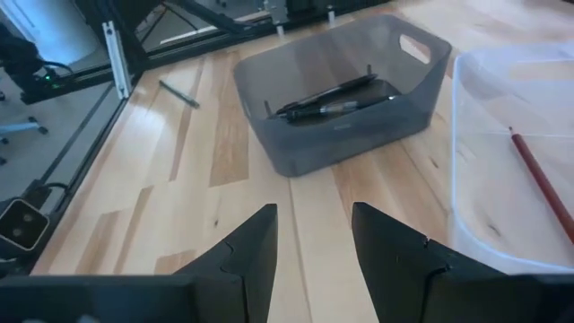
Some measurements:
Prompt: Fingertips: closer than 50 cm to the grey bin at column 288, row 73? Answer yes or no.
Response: yes

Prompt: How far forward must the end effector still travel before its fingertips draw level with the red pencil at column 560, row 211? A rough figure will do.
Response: 9 cm

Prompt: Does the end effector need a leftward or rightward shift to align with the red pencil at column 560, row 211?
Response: right

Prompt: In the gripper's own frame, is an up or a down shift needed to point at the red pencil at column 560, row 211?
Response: down

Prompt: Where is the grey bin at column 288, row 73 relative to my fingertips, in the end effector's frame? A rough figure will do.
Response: 1 cm left, 3 cm up, 31 cm forward

